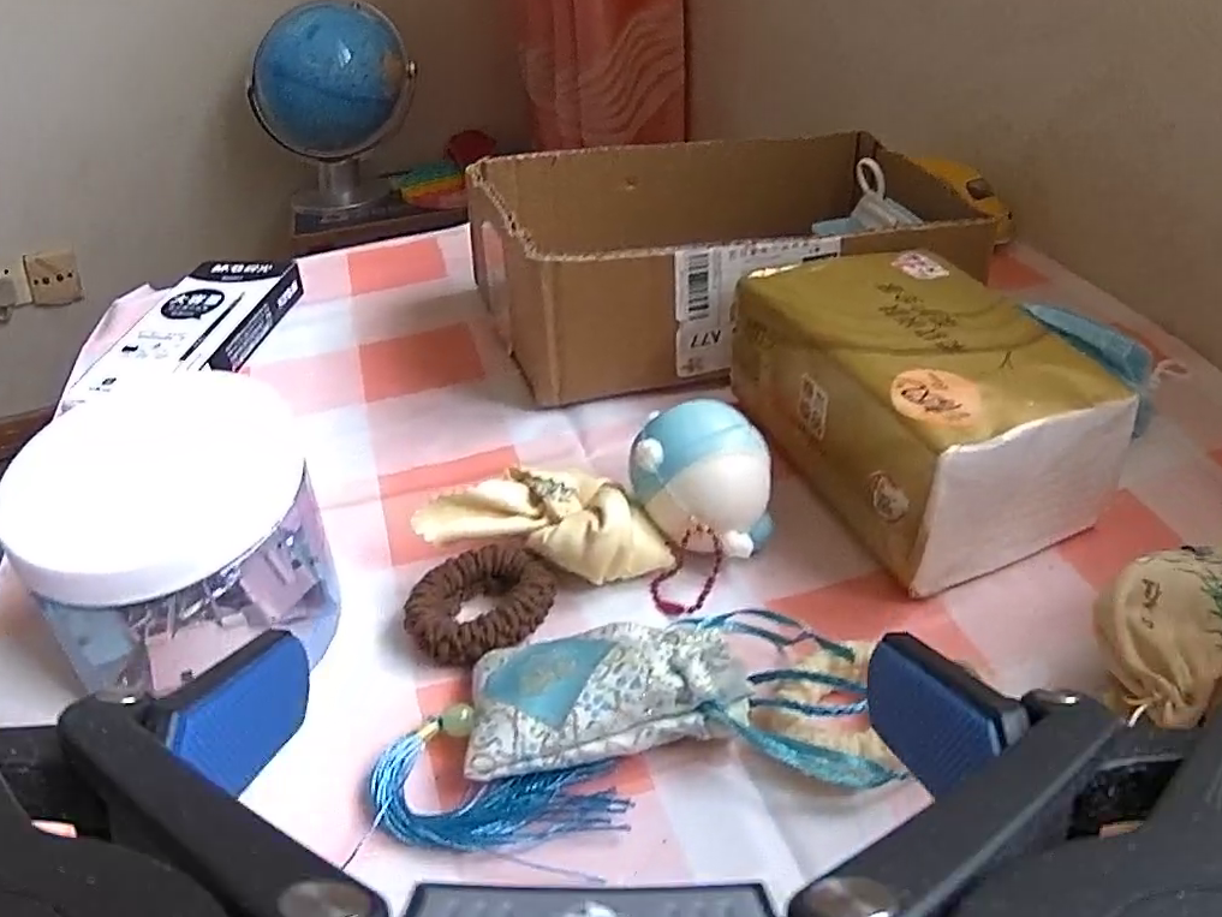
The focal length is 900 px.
How must the blue-white toy at [702, 464] translate in the camera frame (left/right, up/down, forward/back) to arrive where the cardboard box at [608, 258] is?
A) right by 1 in / up by 3 in / forward by 2 in
B) left by 1 in / down by 3 in / forward by 2 in
C) left by 1 in / up by 3 in / forward by 2 in
D) right by 1 in / down by 3 in / forward by 2 in
C)
Quick one: the blue-white toy at [702, 464] narrower than 3.2 in?
A) Yes
B) No
A)
Which horizontal direction in the frame leads the blue-white toy at [702, 464] to the globe at [334, 73]?
A) left
B) right
A)
Relative to the camera, is the globe at [334, 73] closer or farther than the blue-white toy at [702, 464]?
A) closer
B) farther
B)
